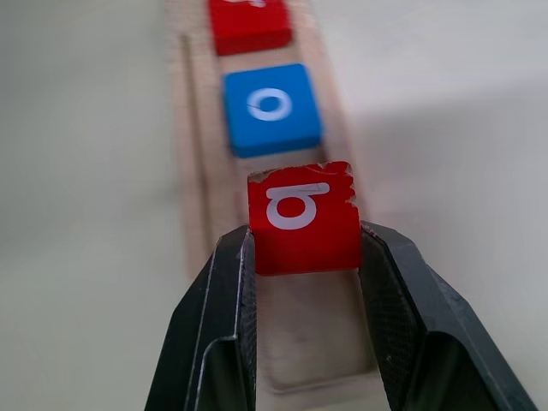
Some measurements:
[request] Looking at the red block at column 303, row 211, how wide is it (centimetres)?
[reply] 3 centimetres.
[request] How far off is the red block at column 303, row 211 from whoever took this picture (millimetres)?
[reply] 95 millimetres.
